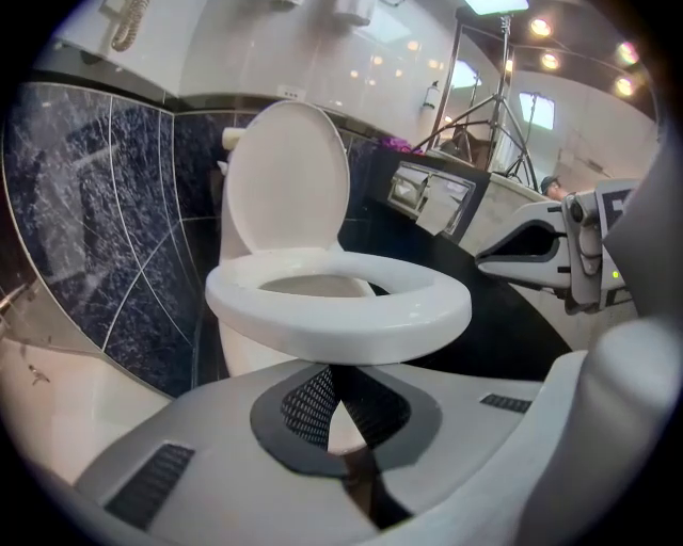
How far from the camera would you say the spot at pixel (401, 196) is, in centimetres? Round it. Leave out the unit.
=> 57
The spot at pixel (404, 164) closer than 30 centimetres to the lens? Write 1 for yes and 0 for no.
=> 0
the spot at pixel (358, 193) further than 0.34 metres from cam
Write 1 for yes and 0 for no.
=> 1
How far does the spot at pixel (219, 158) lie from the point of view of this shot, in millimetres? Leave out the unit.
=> 432
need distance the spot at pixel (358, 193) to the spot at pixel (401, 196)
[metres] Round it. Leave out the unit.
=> 0.27
